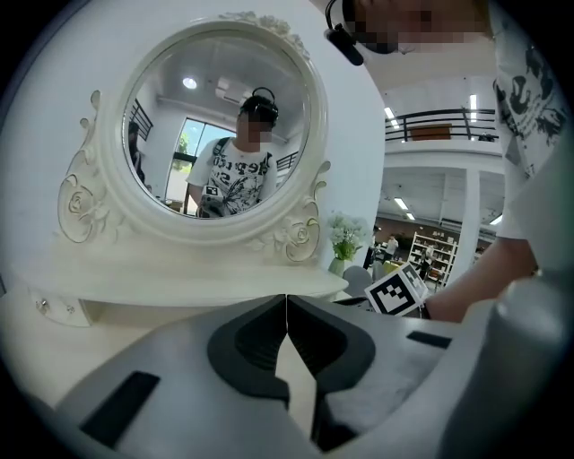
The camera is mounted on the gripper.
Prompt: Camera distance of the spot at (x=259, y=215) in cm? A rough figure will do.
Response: Relative to the camera, the spot at (x=259, y=215) sits at a depth of 28 centimeters.

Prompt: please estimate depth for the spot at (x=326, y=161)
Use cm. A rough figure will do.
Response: From where the picture was taken, the spot at (x=326, y=161) is about 35 centimeters away.

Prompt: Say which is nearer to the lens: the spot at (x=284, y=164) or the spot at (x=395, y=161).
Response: Of the spot at (x=284, y=164) and the spot at (x=395, y=161), the lower depth value goes to the spot at (x=284, y=164).

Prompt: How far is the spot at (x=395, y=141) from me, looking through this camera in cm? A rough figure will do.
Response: The camera's distance to the spot at (x=395, y=141) comes out to 203 centimeters.

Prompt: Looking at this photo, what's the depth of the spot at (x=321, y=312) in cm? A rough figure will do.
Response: Seen from the camera, the spot at (x=321, y=312) lies at a depth of 7 centimeters.

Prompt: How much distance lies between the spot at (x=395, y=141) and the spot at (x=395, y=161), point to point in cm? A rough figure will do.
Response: The spot at (x=395, y=141) and the spot at (x=395, y=161) sit about 48 centimeters from each other.

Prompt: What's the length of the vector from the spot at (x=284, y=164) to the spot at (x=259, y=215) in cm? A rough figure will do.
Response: The real-world distance between the spot at (x=284, y=164) and the spot at (x=259, y=215) is approximately 15 centimeters.

